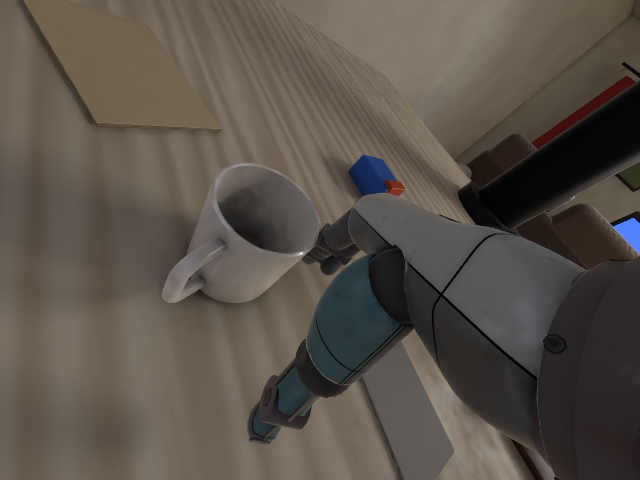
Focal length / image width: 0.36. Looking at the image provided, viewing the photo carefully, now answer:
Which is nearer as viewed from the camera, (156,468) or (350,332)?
(350,332)

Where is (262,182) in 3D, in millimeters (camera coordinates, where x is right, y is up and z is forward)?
(-52, 52, 226)

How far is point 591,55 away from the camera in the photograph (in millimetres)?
3322

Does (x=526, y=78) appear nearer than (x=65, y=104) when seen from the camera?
No

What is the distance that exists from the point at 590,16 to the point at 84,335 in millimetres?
4827

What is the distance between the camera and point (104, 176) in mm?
230

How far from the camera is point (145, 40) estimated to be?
1.193ft

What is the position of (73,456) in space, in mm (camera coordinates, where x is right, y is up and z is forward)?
(-136, -119, 138)

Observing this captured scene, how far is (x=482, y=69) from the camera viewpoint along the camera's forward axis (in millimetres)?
2780

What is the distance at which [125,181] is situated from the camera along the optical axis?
0.782 feet

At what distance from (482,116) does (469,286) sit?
15.394 feet

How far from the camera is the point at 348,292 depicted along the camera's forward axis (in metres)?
0.10

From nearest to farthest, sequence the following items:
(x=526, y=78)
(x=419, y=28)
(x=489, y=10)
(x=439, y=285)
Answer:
(x=439, y=285)
(x=419, y=28)
(x=489, y=10)
(x=526, y=78)

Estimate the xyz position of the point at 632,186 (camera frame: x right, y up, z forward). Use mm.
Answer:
(3871, 663, 3101)

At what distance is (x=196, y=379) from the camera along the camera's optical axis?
0.19 metres

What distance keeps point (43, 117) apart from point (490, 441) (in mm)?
610

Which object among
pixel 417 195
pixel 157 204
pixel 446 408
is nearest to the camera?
pixel 157 204

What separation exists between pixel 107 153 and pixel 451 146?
15.634ft

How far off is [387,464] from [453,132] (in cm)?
439.2

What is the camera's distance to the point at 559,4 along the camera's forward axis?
2.43m

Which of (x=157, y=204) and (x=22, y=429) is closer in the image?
(x=22, y=429)

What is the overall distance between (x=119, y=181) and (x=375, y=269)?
26.0 centimetres

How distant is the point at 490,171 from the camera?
7.996 ft
